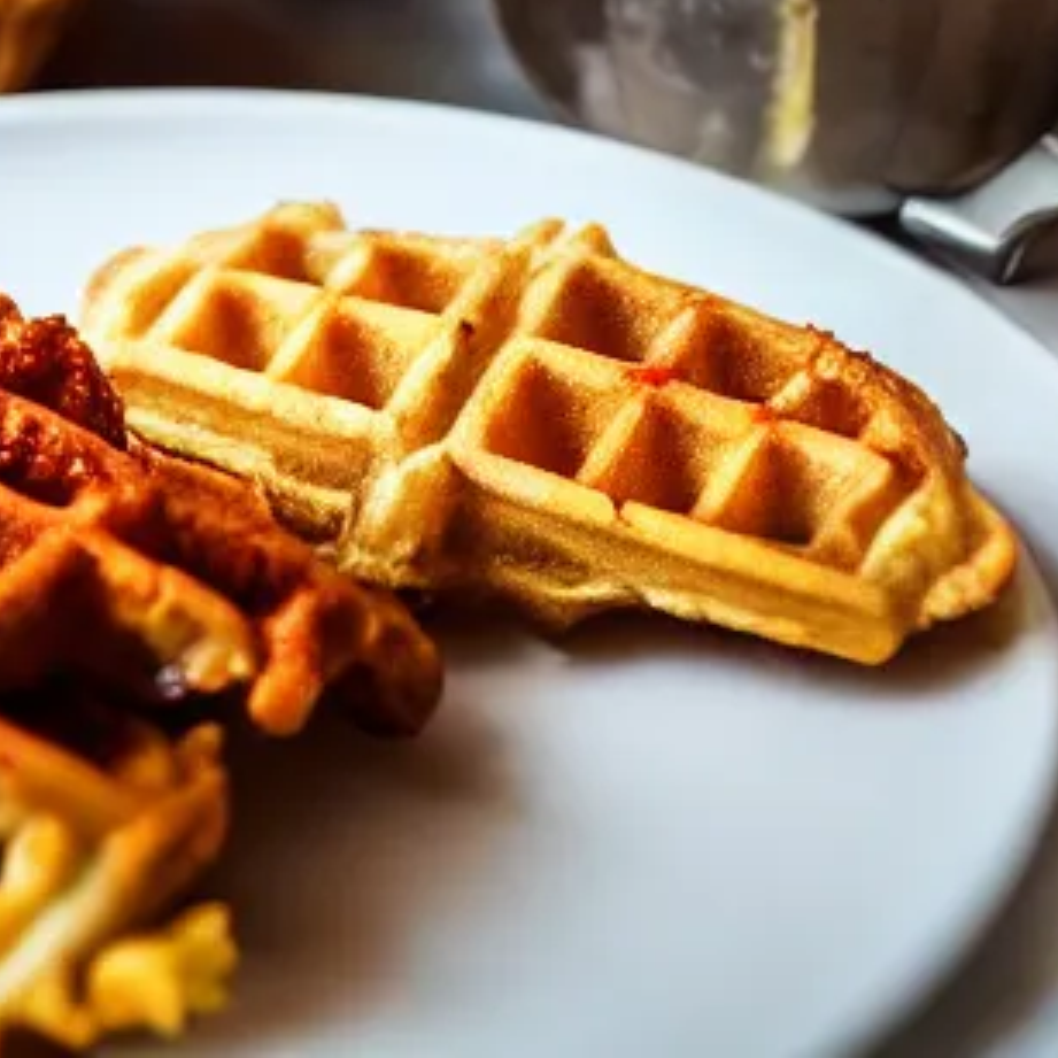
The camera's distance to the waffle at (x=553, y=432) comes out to 517 millimeters.
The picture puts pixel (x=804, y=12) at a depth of 565 millimeters.
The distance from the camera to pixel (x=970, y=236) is 578 millimeters.
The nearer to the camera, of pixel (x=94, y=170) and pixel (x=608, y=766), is pixel (x=608, y=766).
